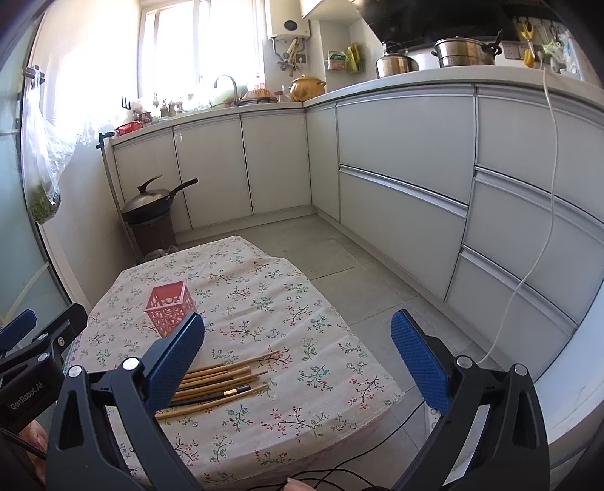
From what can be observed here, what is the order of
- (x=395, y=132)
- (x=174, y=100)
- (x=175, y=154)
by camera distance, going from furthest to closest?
(x=174, y=100) > (x=175, y=154) > (x=395, y=132)

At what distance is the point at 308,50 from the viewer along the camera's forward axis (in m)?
1.421

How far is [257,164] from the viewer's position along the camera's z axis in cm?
132.2

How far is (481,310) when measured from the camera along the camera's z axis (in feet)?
1.592

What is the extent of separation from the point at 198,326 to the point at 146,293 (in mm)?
538

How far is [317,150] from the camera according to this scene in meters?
1.271

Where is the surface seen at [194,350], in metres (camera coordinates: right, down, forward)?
(-0.048, 0.047, 0.094)

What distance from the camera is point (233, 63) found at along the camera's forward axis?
4.619 ft

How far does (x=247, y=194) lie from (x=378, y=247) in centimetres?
85.6

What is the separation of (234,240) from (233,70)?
164.3 centimetres

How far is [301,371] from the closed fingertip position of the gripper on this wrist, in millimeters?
241

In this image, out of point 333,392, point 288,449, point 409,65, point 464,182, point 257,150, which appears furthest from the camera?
point 257,150

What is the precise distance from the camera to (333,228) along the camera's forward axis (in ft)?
4.610

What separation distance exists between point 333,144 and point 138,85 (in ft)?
5.717

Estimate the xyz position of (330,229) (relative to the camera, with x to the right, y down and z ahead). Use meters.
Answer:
(0.196, -0.120, 1.397)

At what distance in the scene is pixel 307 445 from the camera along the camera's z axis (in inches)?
8.38

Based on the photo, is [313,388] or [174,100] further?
[174,100]

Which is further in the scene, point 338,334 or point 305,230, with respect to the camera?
point 305,230

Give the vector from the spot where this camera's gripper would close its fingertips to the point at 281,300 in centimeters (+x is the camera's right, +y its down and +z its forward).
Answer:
(-3.6, 6.8, 34.4)

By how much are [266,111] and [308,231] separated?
2.536 feet

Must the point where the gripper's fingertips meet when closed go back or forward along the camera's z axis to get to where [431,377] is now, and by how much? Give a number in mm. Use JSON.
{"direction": "back", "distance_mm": 61}

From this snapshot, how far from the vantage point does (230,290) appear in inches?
20.25

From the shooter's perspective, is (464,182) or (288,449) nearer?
(288,449)

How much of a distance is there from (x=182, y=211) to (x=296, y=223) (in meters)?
0.737

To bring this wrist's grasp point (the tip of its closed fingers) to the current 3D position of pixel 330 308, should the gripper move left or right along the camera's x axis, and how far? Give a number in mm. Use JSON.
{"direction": "right", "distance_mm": 63}

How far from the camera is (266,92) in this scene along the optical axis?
1299 mm

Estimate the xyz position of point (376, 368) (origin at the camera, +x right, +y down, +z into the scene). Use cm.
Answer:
(12.0, 18.3, 30.9)
